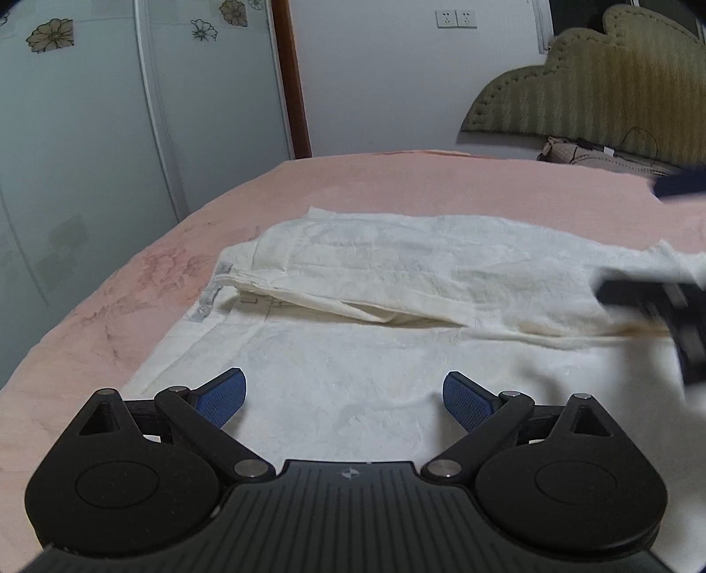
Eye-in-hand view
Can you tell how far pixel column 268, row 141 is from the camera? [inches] Roughly 50.2 in
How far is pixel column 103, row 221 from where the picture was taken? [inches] Roughly 23.4 in
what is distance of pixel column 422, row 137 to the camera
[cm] Roughly 134.0 cm
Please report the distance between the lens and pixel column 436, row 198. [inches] Roughly 16.9 in
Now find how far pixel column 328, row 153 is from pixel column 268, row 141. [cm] Roughly 35.6 cm
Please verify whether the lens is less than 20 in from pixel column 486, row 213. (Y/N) Y
